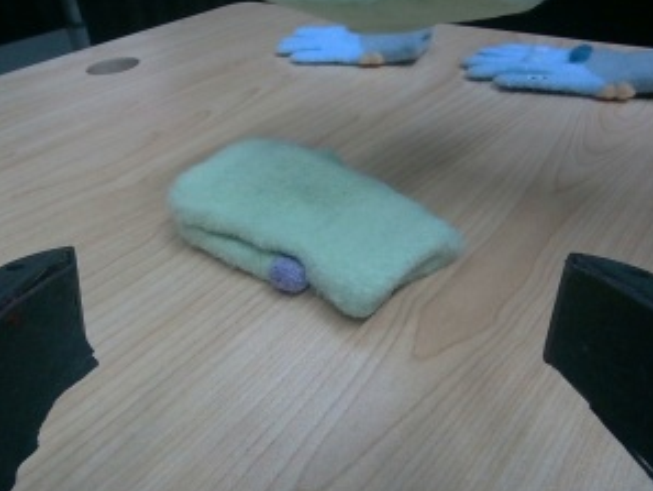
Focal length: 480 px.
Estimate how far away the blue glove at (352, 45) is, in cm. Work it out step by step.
Real size ~ 12.7 cm
Endpoints: (280, 44), (427, 48)
Size in pixels = sqrt((427 - 280)**2 + (48 - 44)**2) = 147 px
Depth = focal length * real size / size in pixels = 480 * 12.7 / 147 = 41.5 cm
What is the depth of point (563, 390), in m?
0.142
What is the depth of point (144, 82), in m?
0.402
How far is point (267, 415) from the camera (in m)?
0.145
